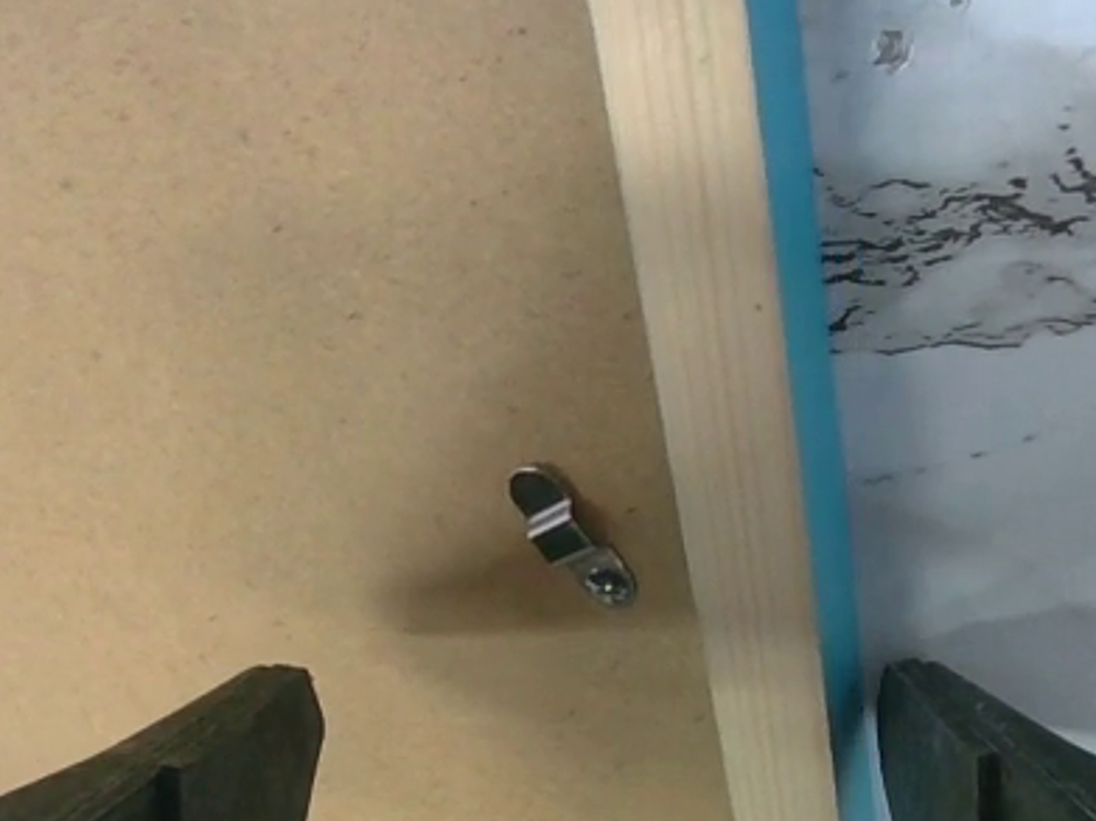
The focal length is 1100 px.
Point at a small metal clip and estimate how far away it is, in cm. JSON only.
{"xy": [542, 497], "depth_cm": 14.9}
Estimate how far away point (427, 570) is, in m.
0.165
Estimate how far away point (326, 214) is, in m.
0.138
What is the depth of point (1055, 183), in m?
0.113
